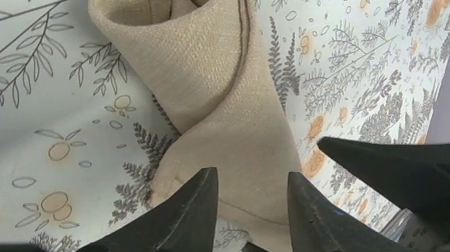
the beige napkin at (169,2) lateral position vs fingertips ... 0.03 metres left
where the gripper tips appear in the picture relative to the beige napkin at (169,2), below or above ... below
